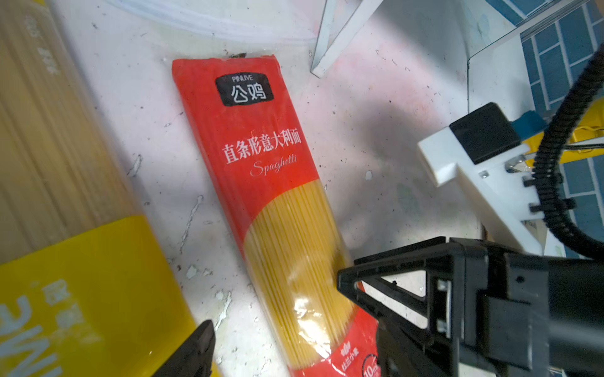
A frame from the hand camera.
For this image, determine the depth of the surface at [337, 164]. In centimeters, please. 22.0 centimeters
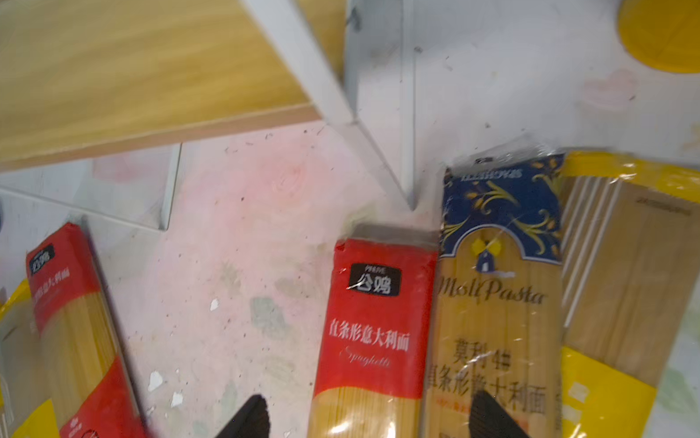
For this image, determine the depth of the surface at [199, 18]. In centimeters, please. 15.3 centimeters
